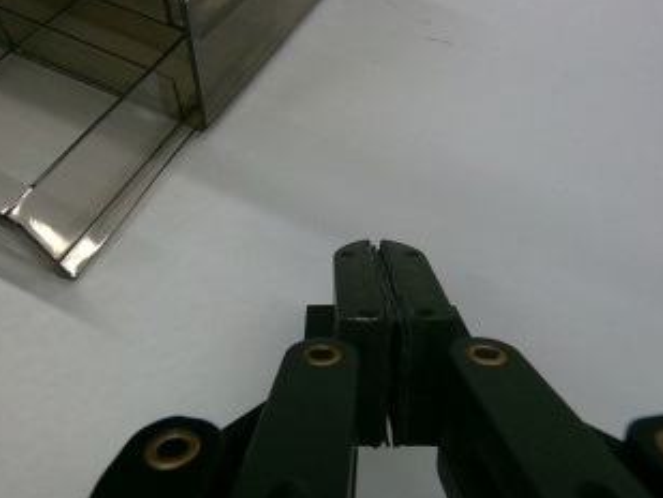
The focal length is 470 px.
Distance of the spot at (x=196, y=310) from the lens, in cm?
Approx. 12.9 cm
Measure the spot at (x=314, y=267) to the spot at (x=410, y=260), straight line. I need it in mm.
Approx. 51 mm
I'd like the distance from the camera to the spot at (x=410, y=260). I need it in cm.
Approx. 9.3 cm
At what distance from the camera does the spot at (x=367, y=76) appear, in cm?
Approx. 18.7 cm
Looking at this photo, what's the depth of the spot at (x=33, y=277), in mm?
Approx. 130 mm
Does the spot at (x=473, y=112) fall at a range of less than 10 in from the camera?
Yes
